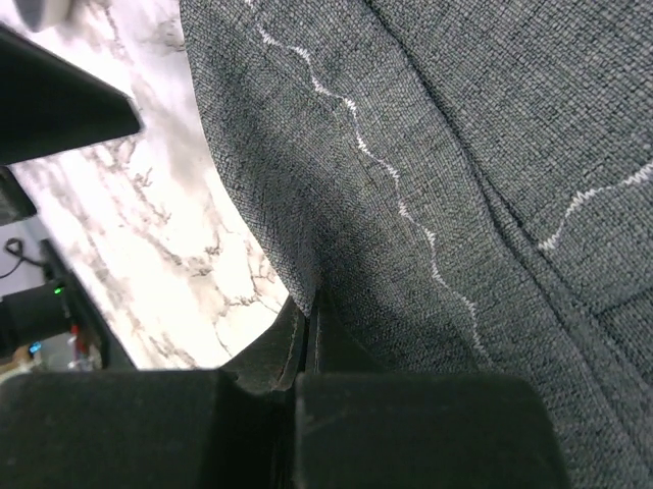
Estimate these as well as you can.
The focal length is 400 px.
the spot at (462,224) distance from lens - 10.0 centimeters
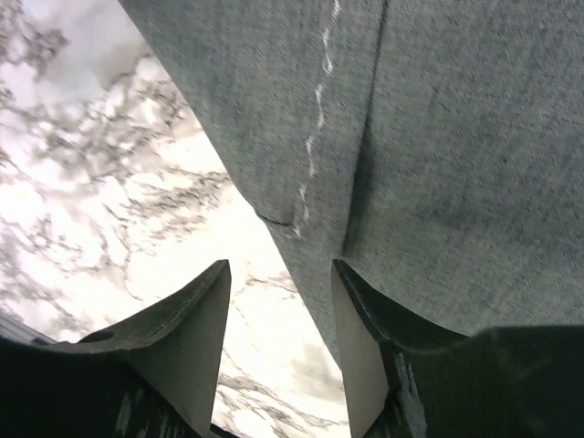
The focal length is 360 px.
the spot at (463,172) distance from lens - 15.1 centimeters
